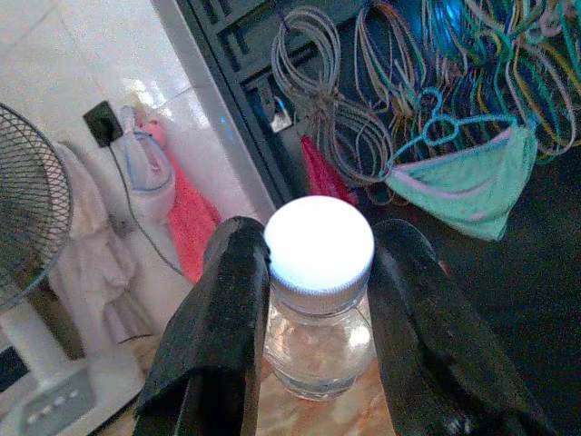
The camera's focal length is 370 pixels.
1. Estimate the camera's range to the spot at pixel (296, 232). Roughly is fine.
Roughly 10 cm
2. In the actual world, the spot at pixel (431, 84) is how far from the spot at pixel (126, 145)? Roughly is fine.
Roughly 56 cm
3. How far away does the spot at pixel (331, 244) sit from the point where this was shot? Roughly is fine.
Roughly 9 cm
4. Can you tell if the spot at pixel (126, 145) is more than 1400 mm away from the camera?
Nope
